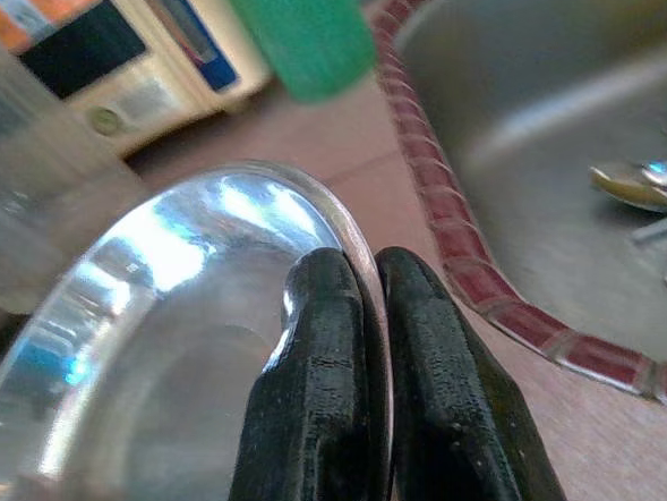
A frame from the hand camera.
> What's the depth of pixel <358, 153> in this frame? No need to be exact.
Approx. 23 centimetres
> What's the straight distance from pixel <384, 492> over to pixel <59, 54>? No need to be exact.
Approx. 28 centimetres
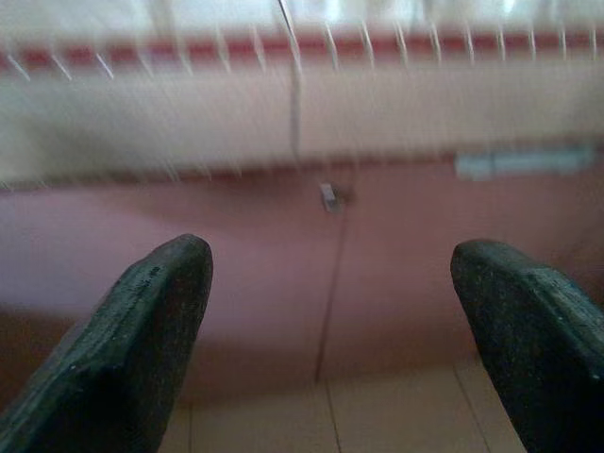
> What's the depth of pixel <187, 280> in this frame? No need to be exact.
Approx. 8 centimetres
> What's the straight distance from pixel <29, 63> over to pixel <194, 324>? No need to be exact.
Approx. 18 centimetres
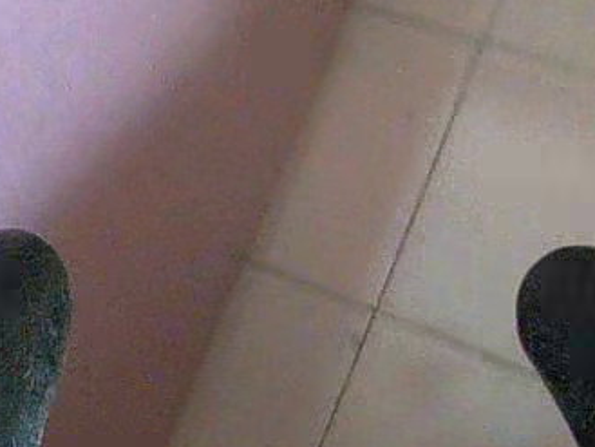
> What's the depth of pixel <373, 263> in this frame? No need to be exact.
Approx. 72 centimetres
> What's the straight distance from pixel <366, 402> over to pixel <396, 373>? No need to be exact.
Approx. 4 centimetres
